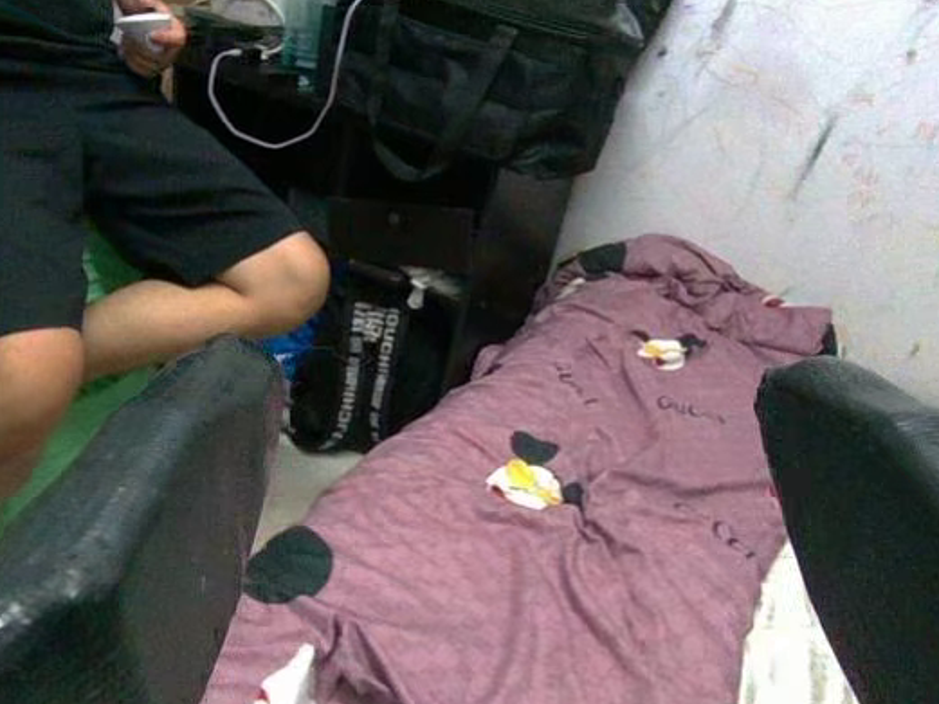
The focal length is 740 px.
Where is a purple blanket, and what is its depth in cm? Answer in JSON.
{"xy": [498, 640], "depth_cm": 57.0}
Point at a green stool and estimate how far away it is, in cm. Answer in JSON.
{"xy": [107, 272], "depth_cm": 89.4}
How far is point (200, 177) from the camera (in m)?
0.887
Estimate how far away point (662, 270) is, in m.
1.293
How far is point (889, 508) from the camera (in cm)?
7.3
